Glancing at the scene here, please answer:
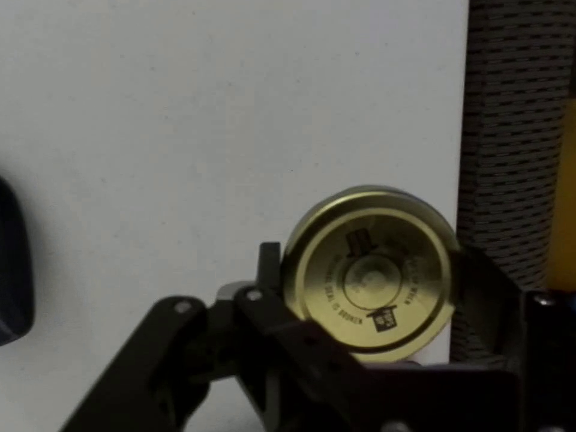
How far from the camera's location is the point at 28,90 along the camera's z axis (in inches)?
8.15

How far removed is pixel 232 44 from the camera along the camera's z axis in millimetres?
235

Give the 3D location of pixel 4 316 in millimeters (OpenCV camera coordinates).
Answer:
(-123, 44, 194)

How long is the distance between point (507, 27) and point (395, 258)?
32.0cm

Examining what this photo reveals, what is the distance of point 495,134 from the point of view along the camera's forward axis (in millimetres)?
392

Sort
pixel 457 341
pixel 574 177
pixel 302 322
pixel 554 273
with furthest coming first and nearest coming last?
pixel 554 273
pixel 574 177
pixel 457 341
pixel 302 322

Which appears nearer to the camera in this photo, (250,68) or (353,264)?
(353,264)

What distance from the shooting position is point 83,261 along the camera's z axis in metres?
0.233

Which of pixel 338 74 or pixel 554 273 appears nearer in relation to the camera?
pixel 338 74

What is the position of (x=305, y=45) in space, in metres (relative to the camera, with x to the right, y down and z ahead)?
(0.010, -0.097, 0.249)

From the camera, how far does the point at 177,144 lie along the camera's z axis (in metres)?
0.237

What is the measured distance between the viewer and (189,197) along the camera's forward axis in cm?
24.6

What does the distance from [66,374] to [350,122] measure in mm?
217

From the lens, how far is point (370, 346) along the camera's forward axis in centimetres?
15.4

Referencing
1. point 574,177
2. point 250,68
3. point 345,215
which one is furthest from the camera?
point 574,177

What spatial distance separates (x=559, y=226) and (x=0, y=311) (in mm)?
571

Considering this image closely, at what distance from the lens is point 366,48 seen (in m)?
0.263

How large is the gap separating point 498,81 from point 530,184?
10.5 centimetres

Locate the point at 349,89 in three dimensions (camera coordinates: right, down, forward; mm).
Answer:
(37, -77, 265)

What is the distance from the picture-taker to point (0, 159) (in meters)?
0.209

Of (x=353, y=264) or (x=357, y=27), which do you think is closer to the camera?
(x=353, y=264)

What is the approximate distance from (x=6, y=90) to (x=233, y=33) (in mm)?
112

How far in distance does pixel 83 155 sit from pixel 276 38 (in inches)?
4.69
